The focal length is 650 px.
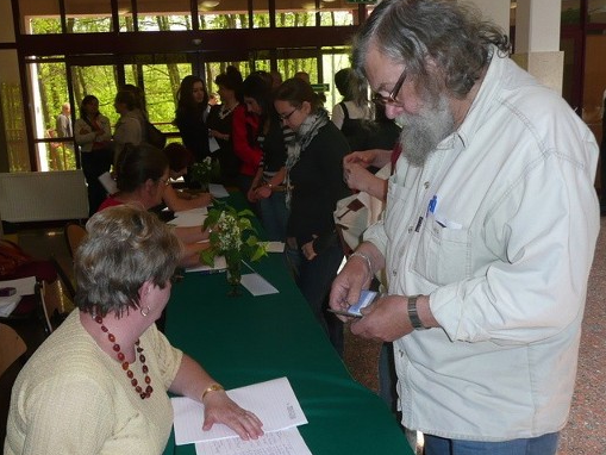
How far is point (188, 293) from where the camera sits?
2.89 metres

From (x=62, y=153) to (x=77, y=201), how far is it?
0.81 meters

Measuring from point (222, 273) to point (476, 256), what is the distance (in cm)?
190

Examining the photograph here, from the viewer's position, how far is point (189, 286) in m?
3.00

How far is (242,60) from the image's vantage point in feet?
29.4

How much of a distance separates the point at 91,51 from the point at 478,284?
27.0 ft

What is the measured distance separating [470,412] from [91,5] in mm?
8511

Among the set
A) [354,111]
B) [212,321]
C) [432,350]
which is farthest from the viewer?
[354,111]

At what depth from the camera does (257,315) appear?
100 inches

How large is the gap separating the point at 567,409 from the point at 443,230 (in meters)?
0.52

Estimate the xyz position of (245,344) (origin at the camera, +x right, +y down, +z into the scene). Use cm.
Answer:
(-20, 41, 224)

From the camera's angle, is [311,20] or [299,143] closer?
[299,143]

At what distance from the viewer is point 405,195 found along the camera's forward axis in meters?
1.77

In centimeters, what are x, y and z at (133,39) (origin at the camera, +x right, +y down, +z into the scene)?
(-226, -250, 859)

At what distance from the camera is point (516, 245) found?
1.33 metres

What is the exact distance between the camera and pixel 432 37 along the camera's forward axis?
4.56 ft

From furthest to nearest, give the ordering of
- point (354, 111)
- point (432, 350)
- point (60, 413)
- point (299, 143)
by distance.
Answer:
point (354, 111)
point (299, 143)
point (432, 350)
point (60, 413)

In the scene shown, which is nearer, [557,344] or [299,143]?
[557,344]

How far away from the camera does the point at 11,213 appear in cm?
839

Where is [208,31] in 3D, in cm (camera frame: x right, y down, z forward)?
(-127, -265, 875)

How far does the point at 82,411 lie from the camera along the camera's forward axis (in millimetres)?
1314

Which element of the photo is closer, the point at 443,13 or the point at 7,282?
the point at 443,13

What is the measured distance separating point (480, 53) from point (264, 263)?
6.76 feet
